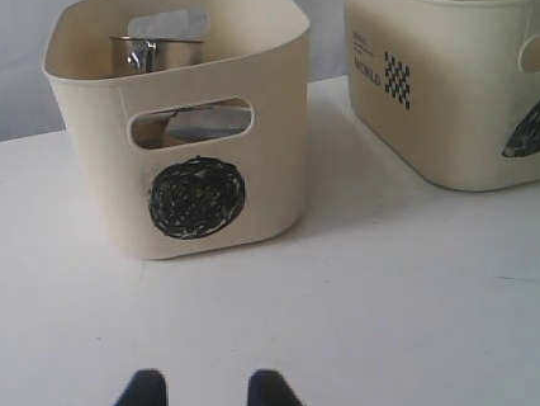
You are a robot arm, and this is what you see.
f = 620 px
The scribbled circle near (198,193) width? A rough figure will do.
3 in, roughly.
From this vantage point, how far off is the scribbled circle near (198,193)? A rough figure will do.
18 in or so.
